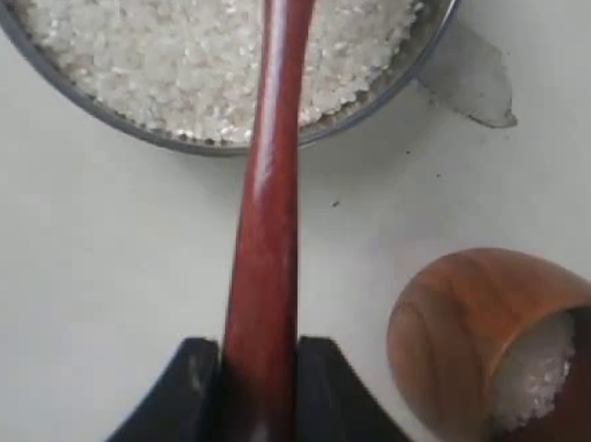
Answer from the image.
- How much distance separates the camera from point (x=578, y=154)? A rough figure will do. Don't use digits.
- twenty-eight centimetres
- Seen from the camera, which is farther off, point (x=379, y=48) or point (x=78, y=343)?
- point (x=78, y=343)
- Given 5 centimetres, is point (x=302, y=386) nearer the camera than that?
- no
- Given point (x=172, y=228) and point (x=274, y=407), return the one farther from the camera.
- point (x=172, y=228)
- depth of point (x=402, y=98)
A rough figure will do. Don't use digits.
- twenty-six centimetres
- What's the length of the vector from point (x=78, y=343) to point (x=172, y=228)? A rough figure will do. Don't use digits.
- five centimetres
